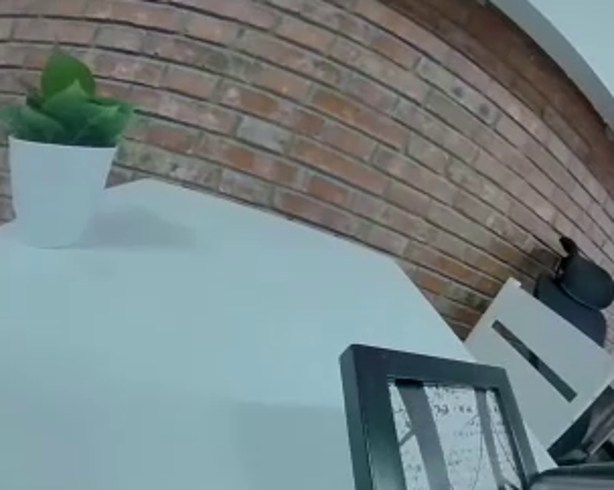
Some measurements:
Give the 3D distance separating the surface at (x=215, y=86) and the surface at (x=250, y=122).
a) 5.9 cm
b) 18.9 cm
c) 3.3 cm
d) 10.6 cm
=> d) 10.6 cm
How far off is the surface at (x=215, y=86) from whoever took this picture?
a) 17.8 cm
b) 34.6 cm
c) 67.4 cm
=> c) 67.4 cm
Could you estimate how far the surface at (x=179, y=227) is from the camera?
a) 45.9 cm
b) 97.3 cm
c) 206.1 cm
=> a) 45.9 cm
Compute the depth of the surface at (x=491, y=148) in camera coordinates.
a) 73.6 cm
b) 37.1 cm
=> a) 73.6 cm
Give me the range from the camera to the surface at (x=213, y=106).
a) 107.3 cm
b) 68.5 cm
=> b) 68.5 cm
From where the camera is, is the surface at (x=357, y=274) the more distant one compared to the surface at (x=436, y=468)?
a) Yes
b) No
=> a) Yes
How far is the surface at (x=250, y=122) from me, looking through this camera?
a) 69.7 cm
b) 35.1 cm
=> a) 69.7 cm
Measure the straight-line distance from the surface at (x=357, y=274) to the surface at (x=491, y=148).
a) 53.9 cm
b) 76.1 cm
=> a) 53.9 cm
